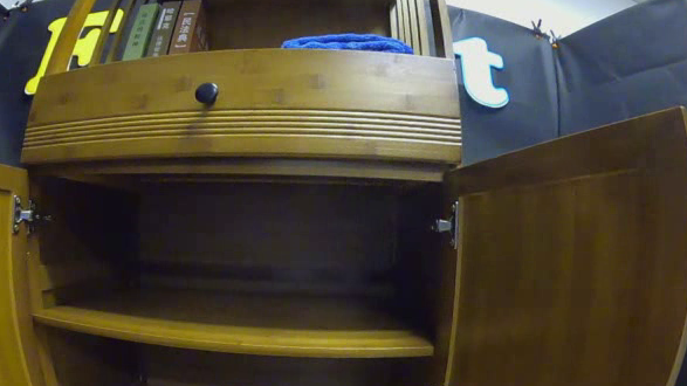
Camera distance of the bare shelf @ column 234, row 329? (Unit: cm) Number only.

43.6

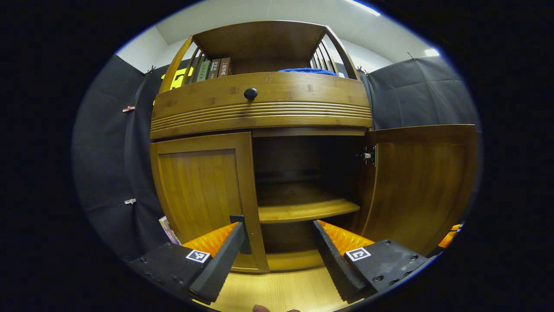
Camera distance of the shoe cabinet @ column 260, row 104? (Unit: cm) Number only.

26.7

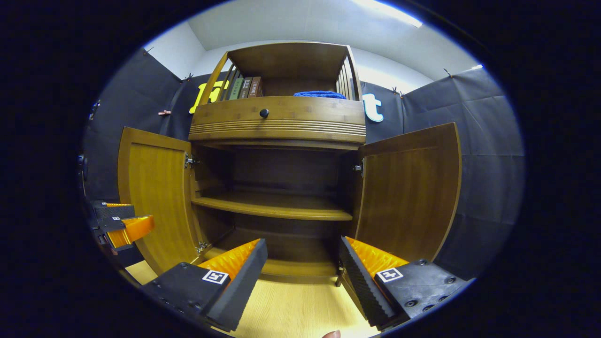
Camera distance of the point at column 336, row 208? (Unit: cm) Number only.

52.1

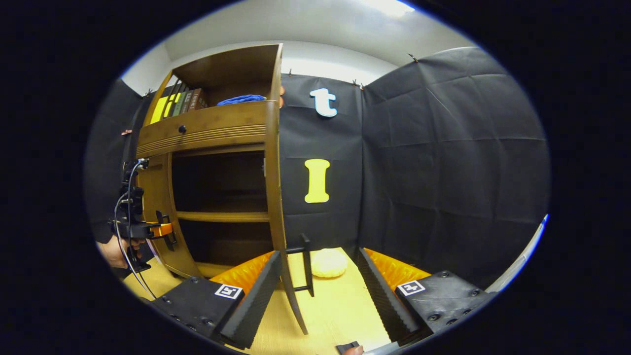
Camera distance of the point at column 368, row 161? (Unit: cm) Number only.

112.5

